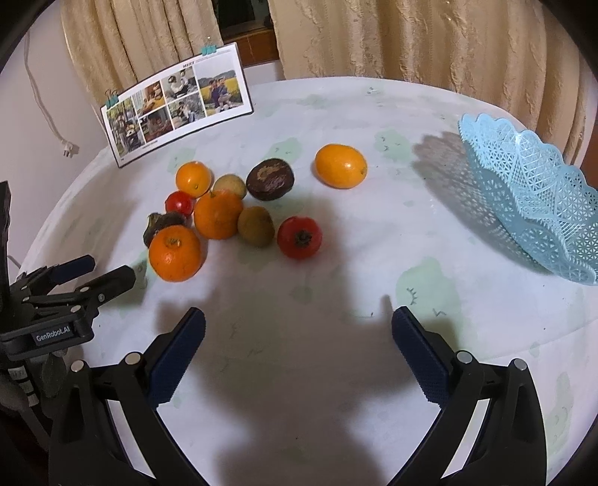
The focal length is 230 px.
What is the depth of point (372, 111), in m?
0.284
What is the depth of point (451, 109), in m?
0.286
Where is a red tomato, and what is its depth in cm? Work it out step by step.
Location: (299, 235)
Endpoints: (277, 238), (321, 238)
Size in pixels = 321 - 277 = 44 px
Actual size ≈ 2.7 cm
Distance from the camera = focal length × actual size / size in pixels = 230 × 2.7 / 44 = 14.1 cm
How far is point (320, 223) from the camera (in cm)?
16.6
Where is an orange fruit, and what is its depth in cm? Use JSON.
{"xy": [341, 168], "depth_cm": 16.7}
